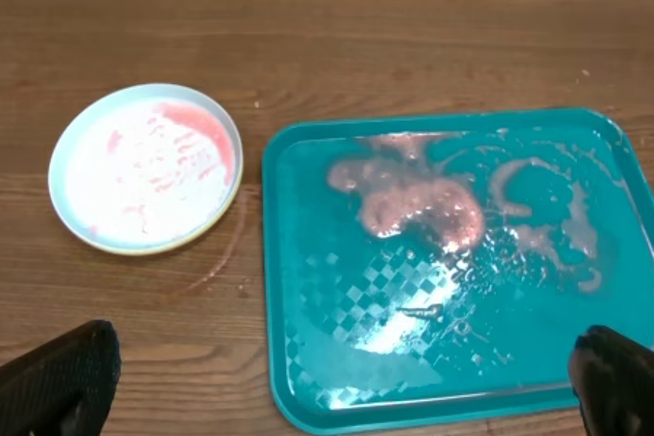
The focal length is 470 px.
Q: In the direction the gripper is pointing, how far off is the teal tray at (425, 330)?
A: 25.7 centimetres
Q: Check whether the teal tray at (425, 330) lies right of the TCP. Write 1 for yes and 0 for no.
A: 1
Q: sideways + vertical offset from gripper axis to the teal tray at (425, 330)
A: 7.1 centimetres to the right, 24.4 centimetres down
